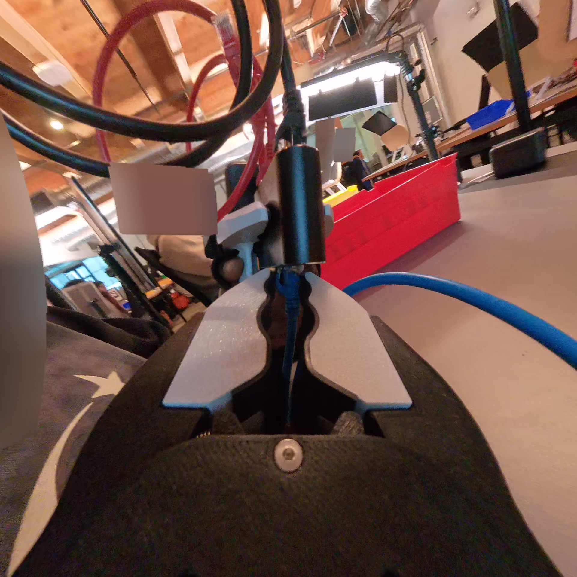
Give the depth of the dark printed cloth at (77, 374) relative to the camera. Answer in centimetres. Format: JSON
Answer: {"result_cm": 21.7}
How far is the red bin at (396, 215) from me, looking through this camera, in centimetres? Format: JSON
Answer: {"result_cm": 36.1}
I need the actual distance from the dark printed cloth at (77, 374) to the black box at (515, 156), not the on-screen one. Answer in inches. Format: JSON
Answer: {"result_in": 29.5}
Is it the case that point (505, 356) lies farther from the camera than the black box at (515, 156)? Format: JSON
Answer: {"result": false}
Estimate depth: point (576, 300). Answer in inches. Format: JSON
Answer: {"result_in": 6.9}
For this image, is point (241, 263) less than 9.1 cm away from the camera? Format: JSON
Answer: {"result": false}
